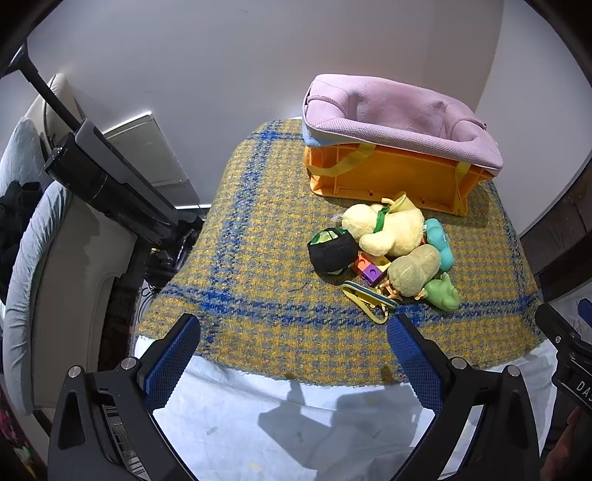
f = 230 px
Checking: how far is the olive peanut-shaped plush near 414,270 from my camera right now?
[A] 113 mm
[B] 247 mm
B
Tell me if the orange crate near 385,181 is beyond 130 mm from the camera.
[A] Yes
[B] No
A
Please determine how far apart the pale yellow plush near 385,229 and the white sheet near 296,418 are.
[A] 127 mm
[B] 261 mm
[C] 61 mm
B
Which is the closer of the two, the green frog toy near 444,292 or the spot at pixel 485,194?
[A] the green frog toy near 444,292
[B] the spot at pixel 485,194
A
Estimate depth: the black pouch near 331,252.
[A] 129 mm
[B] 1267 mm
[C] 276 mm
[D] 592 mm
C
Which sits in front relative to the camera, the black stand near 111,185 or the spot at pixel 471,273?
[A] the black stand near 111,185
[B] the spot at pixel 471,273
B
